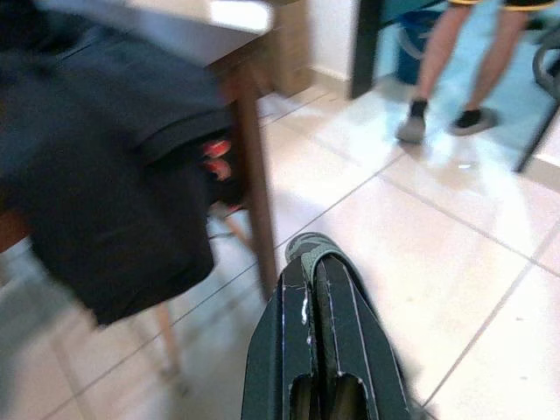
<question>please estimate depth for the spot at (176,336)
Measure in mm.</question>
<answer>864 millimetres</answer>
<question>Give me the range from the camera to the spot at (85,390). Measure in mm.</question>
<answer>796 millimetres</answer>
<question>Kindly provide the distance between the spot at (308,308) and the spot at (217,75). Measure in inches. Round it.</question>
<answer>16 inches</answer>
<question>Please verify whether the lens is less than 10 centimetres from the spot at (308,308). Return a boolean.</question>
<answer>true</answer>
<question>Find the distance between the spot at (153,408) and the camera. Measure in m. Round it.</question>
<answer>0.77 metres</answer>
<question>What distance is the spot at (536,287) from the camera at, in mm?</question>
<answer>876 millimetres</answer>
